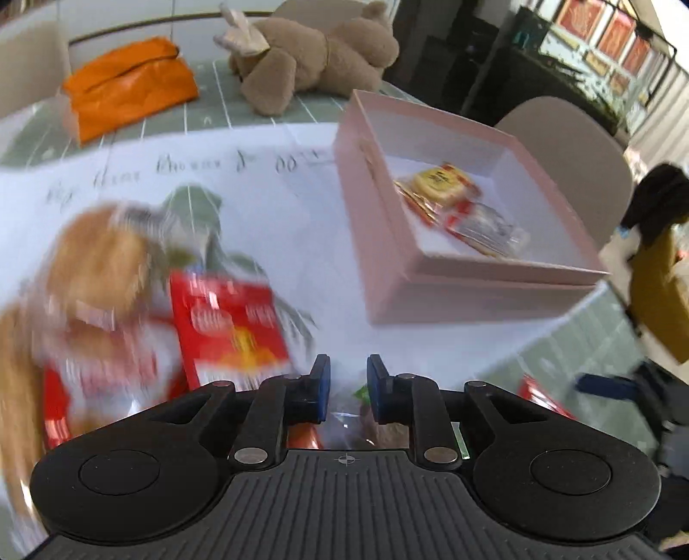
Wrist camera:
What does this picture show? It shows a robot gripper above a table with wrapped snacks and an open box on it.
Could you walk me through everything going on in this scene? A black two-fingered gripper reaches over a table with a green checked cover and a large white sheet with handwriting on it. On the table are packaged snacks, an open pink box with a few small packets inside, an orange bag and a tan plush toy. Chairs and part of a room are visible in the background.
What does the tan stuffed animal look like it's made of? It looks like it's made of soft plush fabric.
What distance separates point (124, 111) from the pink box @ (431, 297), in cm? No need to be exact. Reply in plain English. Roughly 34 cm in a straight line.
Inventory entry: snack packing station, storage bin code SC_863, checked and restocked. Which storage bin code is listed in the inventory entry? SC_863
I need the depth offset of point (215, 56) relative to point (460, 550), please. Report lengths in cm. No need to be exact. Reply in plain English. It's 82 cm deeper.
